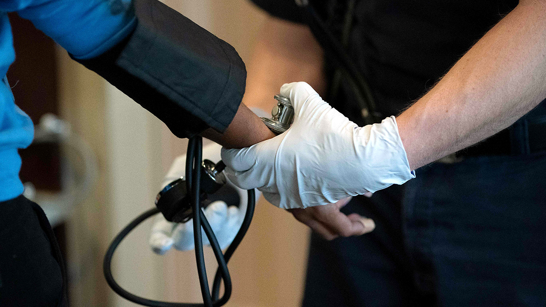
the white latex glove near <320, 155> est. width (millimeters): 109
